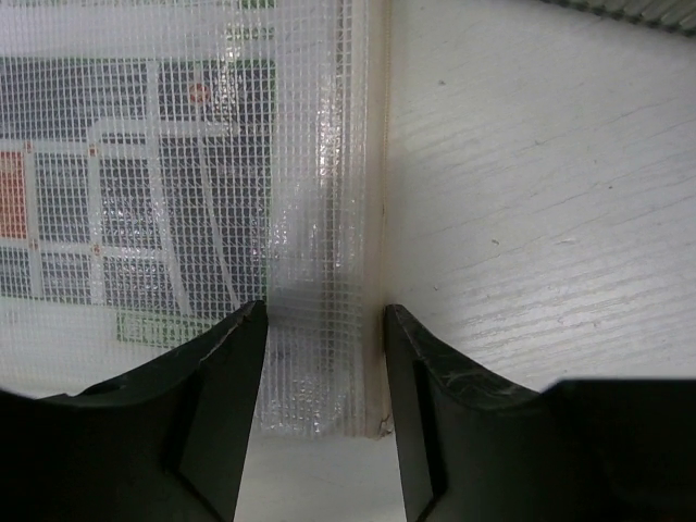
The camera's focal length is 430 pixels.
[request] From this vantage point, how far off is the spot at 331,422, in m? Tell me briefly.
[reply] The camera is 0.160 m from the spot at 331,422.
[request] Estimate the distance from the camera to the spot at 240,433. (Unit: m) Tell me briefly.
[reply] I'd say 0.115 m.
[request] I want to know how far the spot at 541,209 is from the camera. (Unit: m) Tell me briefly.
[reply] Approximately 0.138 m.
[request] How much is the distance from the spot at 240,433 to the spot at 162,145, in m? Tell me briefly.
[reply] Roughly 0.105 m in a straight line.
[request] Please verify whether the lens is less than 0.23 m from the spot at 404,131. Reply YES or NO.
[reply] YES
